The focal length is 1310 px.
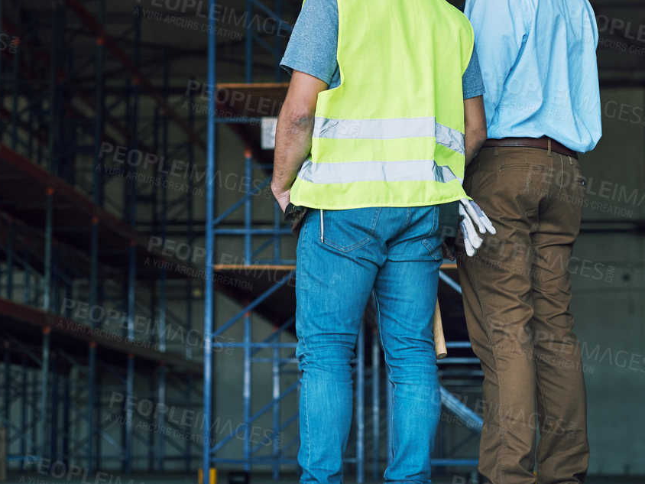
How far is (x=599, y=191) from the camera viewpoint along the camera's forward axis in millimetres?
28499

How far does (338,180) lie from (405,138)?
24 centimetres

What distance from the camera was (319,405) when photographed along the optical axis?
3857 mm

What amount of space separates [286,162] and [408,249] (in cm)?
45

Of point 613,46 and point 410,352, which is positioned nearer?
point 410,352

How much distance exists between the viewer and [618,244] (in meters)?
29.1

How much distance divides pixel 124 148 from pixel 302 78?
24.6m

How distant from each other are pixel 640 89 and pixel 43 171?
16.1m

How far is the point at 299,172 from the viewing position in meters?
3.90

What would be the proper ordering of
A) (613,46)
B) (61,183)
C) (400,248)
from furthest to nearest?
(613,46) → (61,183) → (400,248)

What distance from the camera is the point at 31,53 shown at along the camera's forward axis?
72.1 feet

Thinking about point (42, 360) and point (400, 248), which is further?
point (42, 360)

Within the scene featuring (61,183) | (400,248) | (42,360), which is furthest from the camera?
(42,360)

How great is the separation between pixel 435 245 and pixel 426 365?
14.0 inches

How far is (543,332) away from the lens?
4.50 meters

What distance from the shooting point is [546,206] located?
14.5 ft

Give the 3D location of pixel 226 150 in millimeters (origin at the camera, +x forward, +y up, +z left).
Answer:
(30382, 2137, 2233)

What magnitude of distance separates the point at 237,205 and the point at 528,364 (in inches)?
289

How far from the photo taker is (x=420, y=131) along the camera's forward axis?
389cm

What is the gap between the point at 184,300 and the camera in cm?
3003

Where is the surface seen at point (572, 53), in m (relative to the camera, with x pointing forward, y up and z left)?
(4.56, 0.65, -0.85)

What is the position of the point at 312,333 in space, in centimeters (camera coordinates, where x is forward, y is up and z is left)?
(389, -27, 3)

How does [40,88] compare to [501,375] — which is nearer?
[501,375]
